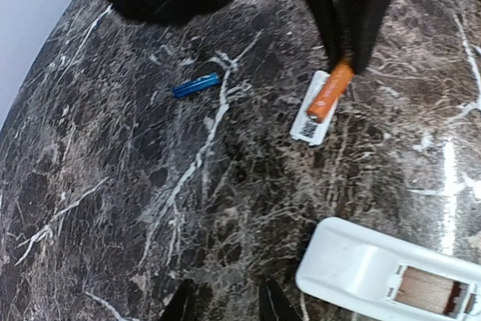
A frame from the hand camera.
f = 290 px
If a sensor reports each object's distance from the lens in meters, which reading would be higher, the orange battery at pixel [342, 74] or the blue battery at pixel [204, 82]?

The blue battery

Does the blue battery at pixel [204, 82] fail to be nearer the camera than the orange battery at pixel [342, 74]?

Yes

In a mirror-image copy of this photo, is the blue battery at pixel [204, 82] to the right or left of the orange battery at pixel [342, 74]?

Right

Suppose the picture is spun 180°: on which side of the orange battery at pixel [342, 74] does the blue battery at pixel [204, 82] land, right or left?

Right

